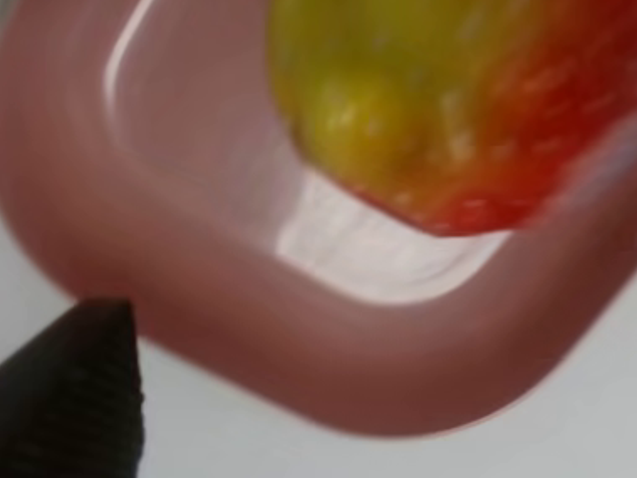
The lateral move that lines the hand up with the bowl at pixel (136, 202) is 6 cm left.
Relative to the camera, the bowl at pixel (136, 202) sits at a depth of 21 cm.
